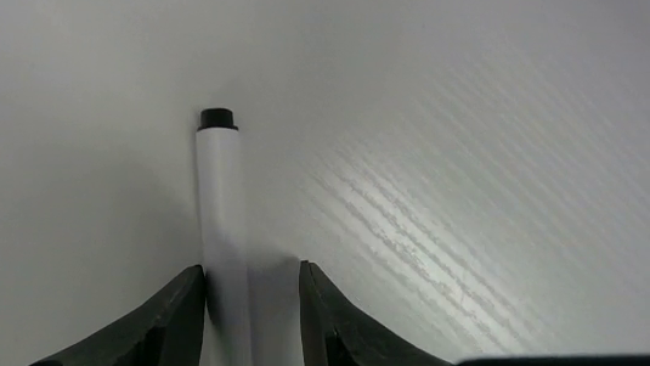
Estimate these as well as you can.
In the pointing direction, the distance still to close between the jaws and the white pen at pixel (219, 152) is 0.024m.
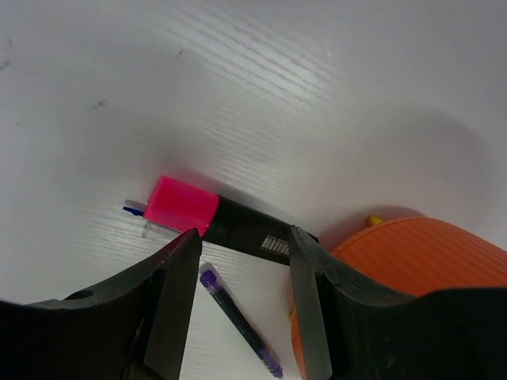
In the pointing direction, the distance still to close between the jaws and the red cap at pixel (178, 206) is 0.019m.
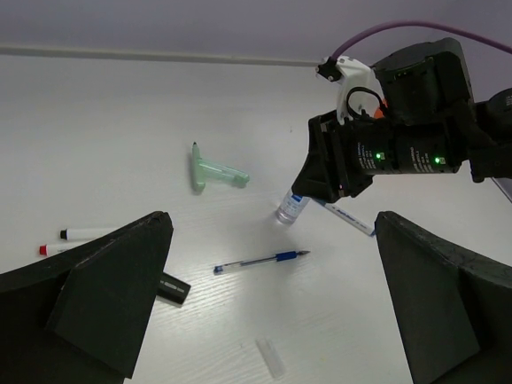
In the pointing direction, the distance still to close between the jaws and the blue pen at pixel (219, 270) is 0.101m.
